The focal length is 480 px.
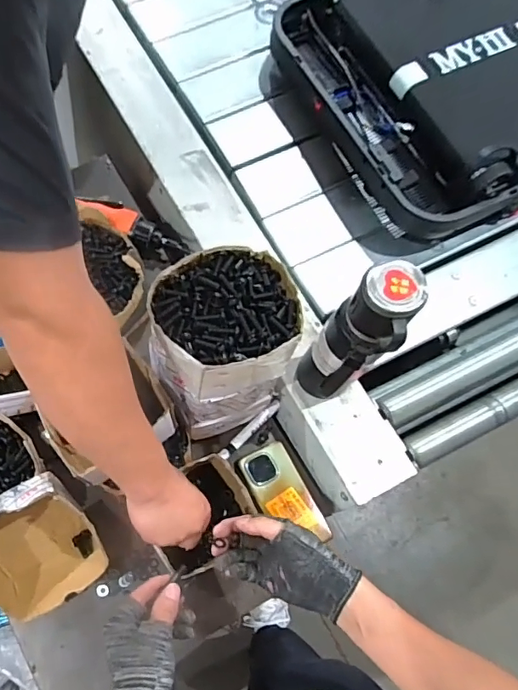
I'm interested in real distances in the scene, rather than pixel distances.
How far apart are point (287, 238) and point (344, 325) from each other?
34.7 centimetres

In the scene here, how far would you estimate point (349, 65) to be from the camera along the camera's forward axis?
95.3cm

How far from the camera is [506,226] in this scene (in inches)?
36.14

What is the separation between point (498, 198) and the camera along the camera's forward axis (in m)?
0.85

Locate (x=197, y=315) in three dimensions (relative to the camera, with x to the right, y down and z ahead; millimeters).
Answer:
(-72, -26, 536)

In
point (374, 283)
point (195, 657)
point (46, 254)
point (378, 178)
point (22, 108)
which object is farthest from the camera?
point (195, 657)

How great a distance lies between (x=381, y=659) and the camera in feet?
1.41

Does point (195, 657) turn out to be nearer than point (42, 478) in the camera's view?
No

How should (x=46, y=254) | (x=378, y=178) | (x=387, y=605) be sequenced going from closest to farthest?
(x=46, y=254), (x=387, y=605), (x=378, y=178)

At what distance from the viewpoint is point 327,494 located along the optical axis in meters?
0.73

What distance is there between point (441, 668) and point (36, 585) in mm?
501

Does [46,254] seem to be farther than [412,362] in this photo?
No

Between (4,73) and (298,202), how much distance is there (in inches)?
24.93

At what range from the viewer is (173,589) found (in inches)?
18.10

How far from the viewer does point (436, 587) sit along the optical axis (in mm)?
1349

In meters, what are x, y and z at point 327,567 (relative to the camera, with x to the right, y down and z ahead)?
(0.067, 0.229, 0.475)

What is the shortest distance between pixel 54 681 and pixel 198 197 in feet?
2.50

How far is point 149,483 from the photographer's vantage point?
499mm

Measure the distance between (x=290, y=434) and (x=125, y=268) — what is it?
1.211 feet

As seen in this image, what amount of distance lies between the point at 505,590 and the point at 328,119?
53.60 inches

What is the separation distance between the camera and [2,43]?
0.29m

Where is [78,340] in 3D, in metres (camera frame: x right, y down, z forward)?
(-0.152, -0.002, 0.387)
